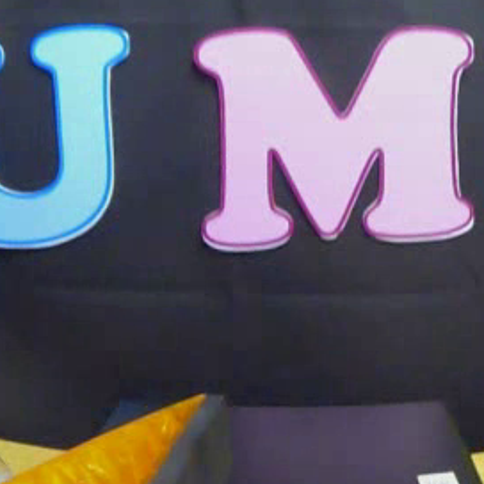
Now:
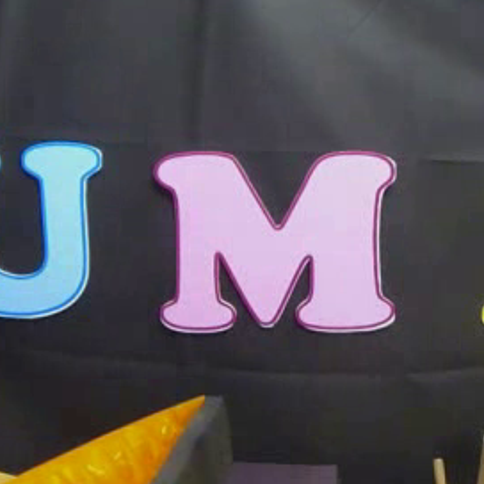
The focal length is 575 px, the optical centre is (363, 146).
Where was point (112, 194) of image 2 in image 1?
[142, 85]
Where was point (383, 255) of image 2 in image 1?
[460, 147]
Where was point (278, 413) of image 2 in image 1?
[344, 342]
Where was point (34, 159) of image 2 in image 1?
[46, 48]
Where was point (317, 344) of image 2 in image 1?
[387, 256]
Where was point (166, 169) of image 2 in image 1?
[208, 51]
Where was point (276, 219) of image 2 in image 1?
[340, 106]
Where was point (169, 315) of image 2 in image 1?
[213, 231]
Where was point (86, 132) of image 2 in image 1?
[110, 13]
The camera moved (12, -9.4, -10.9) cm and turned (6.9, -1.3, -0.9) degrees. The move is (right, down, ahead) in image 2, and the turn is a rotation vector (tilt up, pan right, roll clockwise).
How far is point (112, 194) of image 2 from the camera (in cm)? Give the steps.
Same point in image 1: (142, 85)
Lens distortion: too large to triangulate
Estimated depth ~ 83.0 cm
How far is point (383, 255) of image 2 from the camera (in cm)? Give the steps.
Same point in image 1: (460, 147)
Lens distortion: too large to triangulate
Estimated depth ~ 89.2 cm
